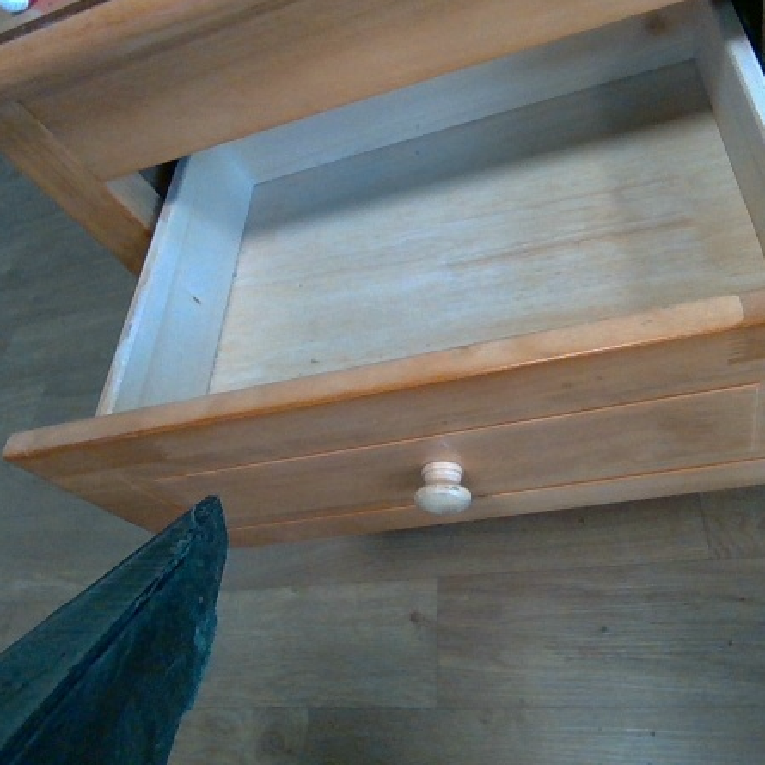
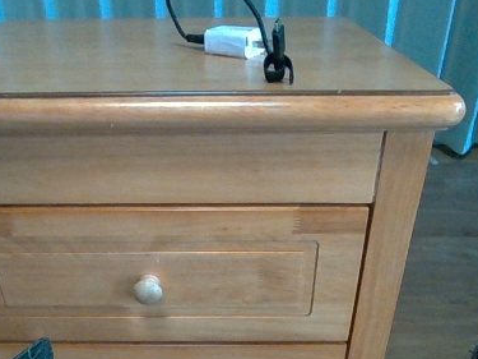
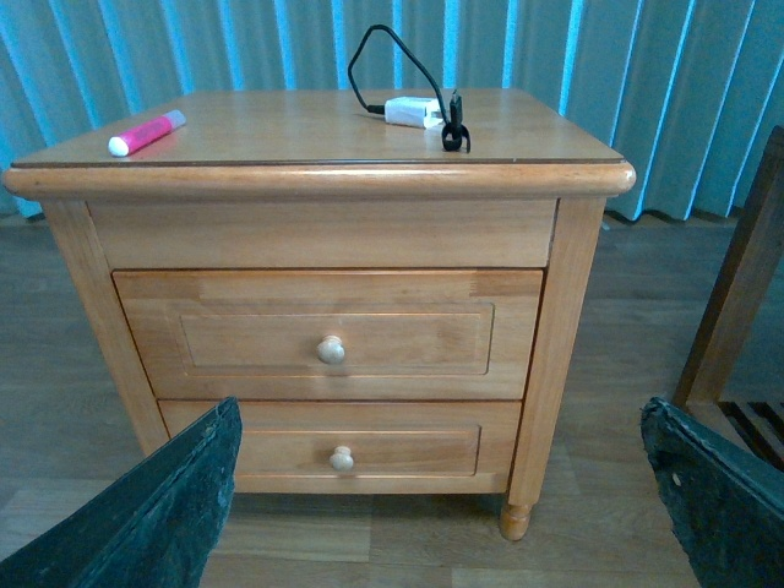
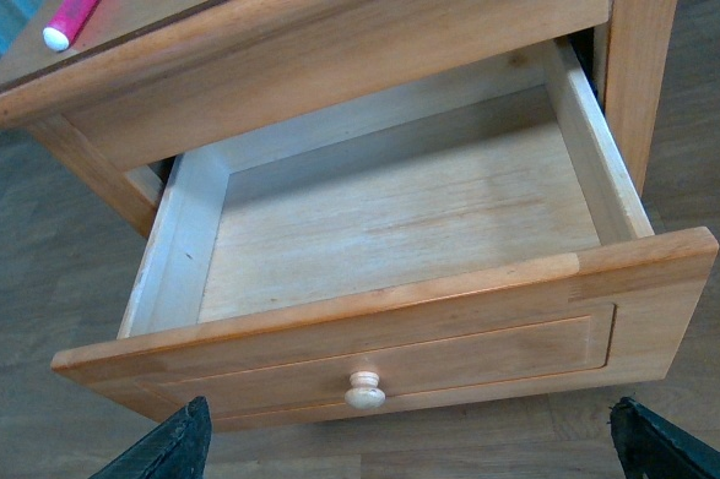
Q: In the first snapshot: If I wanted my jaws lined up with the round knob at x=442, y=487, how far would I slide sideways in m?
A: left 0.006 meters
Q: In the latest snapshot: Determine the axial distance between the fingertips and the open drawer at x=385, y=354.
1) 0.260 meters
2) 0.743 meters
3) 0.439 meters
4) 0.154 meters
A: 4
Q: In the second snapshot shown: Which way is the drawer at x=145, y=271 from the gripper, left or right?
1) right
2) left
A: 2
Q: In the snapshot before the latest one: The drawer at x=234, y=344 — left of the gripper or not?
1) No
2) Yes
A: 2
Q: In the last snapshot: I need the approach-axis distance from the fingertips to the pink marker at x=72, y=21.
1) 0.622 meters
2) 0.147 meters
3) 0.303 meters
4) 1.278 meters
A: 3
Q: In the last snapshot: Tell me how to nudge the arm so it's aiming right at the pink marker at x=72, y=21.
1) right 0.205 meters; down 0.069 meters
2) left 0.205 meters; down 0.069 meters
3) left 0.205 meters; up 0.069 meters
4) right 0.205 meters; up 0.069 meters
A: 3
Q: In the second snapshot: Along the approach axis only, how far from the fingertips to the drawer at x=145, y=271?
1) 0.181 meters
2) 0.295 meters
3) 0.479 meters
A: 2
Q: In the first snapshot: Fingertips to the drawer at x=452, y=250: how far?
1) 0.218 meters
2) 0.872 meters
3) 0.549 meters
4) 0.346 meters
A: 4
